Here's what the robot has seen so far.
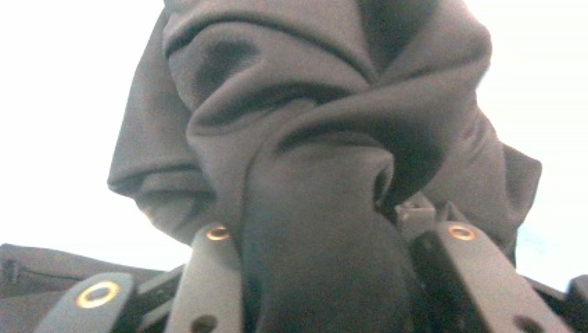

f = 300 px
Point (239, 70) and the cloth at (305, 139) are 2.2 cm apart.
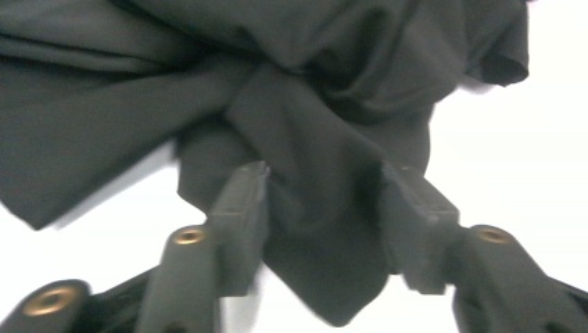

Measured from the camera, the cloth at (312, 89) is 12.8 cm away.
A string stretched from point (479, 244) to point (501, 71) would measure 16.2 cm.
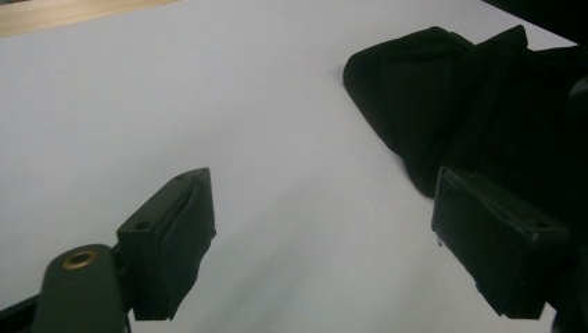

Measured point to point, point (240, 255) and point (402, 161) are 13.5 cm apart.
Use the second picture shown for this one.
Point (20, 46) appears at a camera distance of 11.4 cm.
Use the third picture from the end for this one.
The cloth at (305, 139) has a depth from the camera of 6.2 cm.
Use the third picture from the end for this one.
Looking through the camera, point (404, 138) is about 6.7 cm away.
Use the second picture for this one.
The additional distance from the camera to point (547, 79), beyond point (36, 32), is 8.0 cm.
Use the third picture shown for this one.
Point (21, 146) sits 18.3 cm from the camera.
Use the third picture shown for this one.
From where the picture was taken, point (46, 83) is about 21.6 cm away.
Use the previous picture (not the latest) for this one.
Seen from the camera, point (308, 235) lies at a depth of 9.6 cm.
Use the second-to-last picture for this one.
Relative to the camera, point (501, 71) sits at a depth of 18.0 cm.
